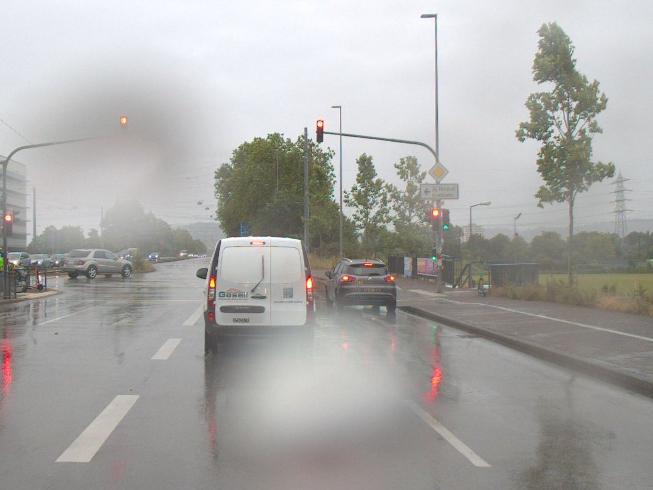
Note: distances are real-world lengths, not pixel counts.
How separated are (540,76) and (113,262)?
31.7 metres

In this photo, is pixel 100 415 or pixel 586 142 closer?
pixel 100 415

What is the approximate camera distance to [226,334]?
12.2 metres

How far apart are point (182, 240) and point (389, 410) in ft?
16.8

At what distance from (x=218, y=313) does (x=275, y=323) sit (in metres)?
0.88

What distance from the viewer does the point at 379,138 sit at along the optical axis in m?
32.3

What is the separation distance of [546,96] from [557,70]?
35.6 inches

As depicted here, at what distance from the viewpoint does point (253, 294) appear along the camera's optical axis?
12.2 meters

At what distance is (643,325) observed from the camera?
52.2 ft

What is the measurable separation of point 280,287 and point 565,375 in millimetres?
4220

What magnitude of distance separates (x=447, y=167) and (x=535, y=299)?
28.4ft

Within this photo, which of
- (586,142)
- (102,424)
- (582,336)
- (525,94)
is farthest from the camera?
(525,94)

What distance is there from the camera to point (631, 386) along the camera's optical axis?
1008cm

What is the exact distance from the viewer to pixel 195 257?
12143 millimetres

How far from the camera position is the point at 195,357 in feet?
39.9

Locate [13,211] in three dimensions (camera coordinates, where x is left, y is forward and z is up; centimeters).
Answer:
(1221, 3090, 123)

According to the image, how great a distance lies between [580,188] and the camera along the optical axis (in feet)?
86.3

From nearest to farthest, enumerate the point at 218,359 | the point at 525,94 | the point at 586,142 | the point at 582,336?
1. the point at 218,359
2. the point at 582,336
3. the point at 586,142
4. the point at 525,94

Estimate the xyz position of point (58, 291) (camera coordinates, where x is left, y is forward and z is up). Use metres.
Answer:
(11.39, 33.70, -1.88)

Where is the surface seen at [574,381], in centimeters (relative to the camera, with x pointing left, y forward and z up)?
(-313, 1040, -164)

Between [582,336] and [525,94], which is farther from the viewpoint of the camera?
[525,94]

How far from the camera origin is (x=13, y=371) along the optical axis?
1037cm

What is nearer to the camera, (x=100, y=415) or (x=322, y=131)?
(x=100, y=415)
